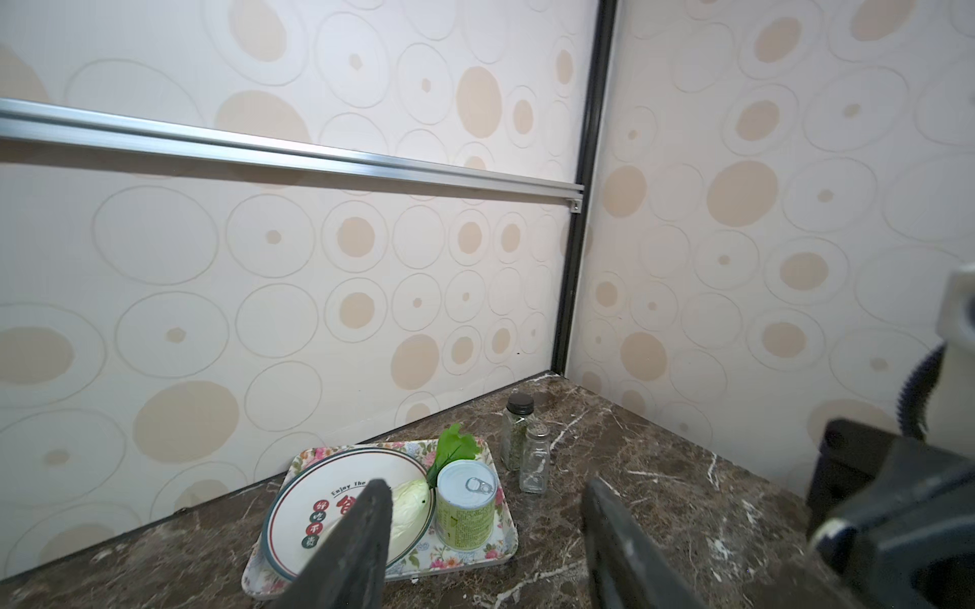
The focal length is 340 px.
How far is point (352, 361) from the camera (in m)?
0.575
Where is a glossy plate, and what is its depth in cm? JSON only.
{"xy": [316, 500], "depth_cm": 44.4}
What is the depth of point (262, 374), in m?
0.490
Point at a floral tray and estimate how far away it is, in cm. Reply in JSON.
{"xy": [434, 559], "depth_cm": 39.2}
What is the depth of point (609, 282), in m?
0.824
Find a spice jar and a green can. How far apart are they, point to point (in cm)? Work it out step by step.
Spice jar: pixel (516, 417), depth ≈ 51.8 cm
Green can: pixel (465, 480), depth ≈ 42.4 cm
Offset in the image plane ≈ 8.5 cm
Depth offset = 51.8 - 42.4 = 9.4 cm
Total distance = √(offset in the image plane² + depth offset²) = √(8.5² + 9.4²) = 12.7 cm
